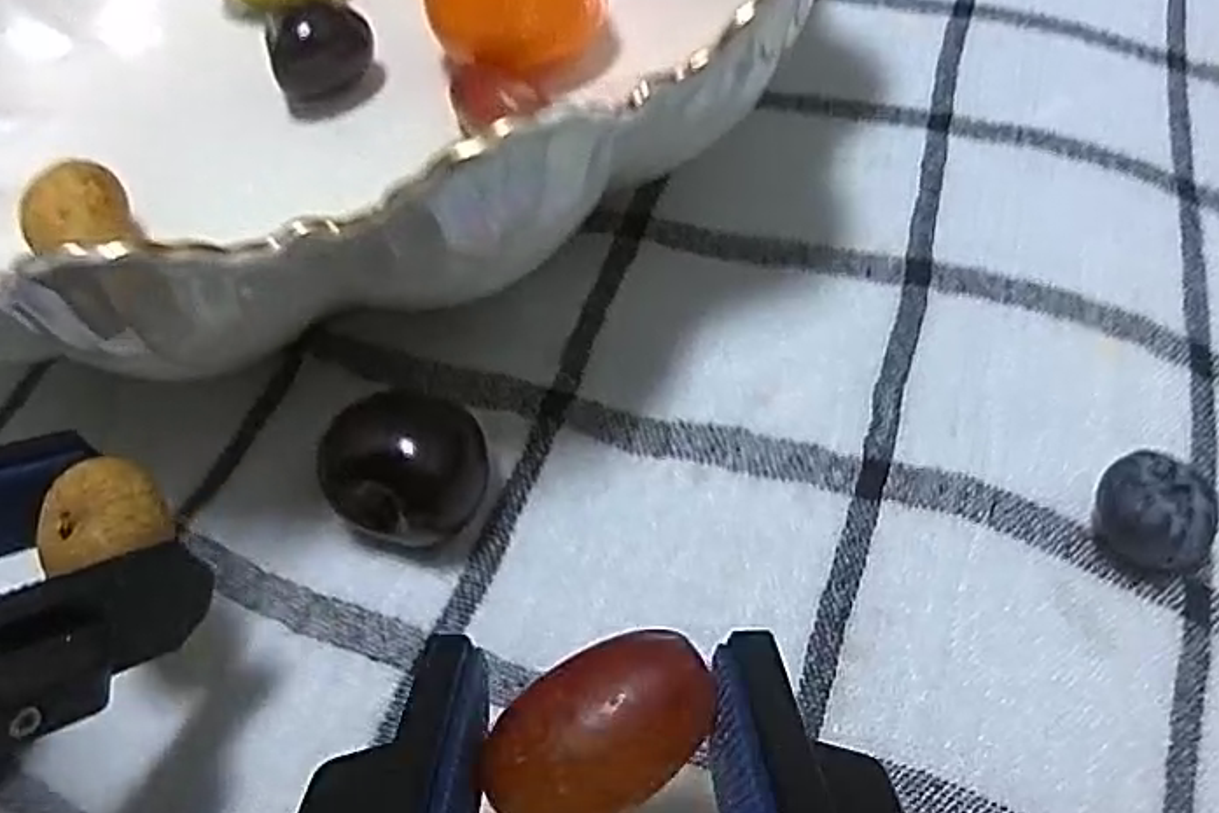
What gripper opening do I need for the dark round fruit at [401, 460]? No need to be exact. About 1 inch.
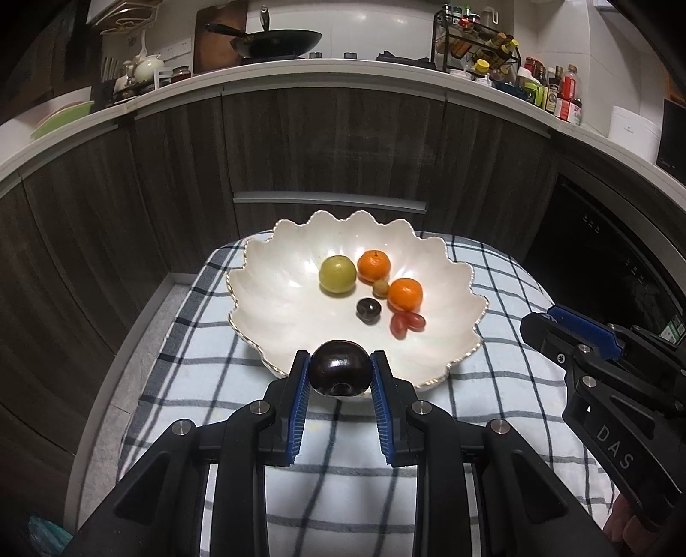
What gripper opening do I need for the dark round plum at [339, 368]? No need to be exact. About 1 inch.
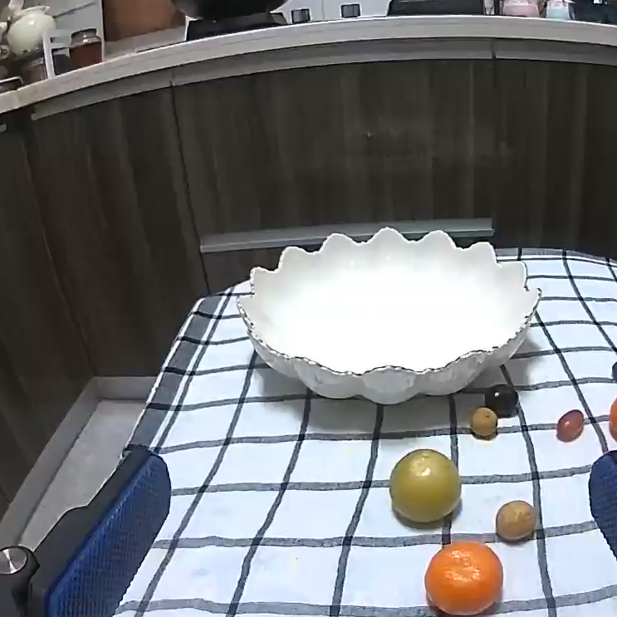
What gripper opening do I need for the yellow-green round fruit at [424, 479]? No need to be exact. About 2 inches.
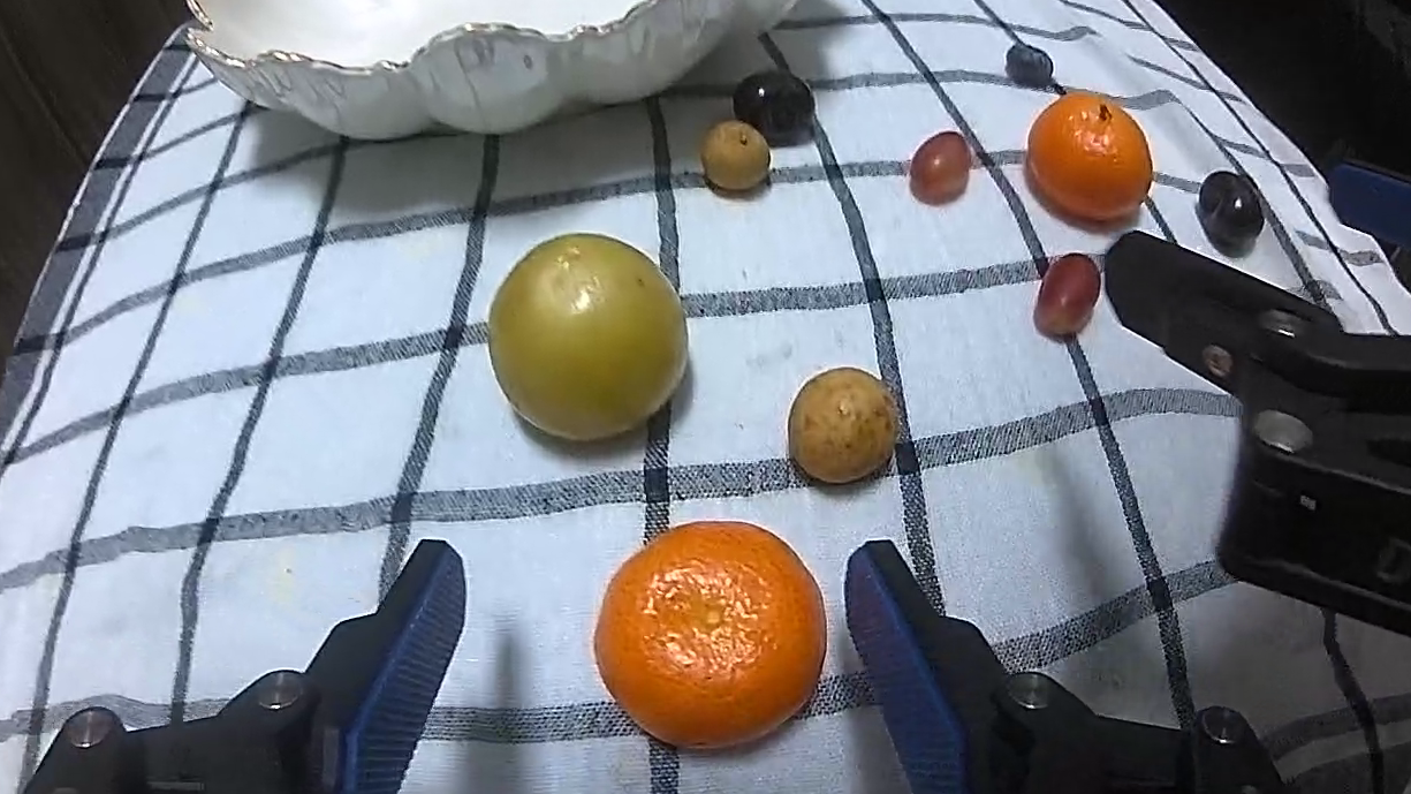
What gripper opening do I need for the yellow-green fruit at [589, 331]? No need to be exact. About 2 inches.
